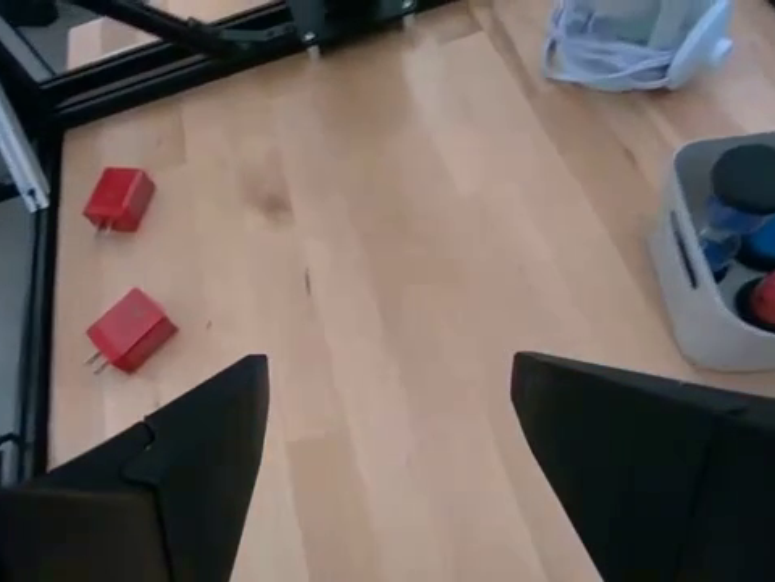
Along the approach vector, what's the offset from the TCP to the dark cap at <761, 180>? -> 20.2 cm
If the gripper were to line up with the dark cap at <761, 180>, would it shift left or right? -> right
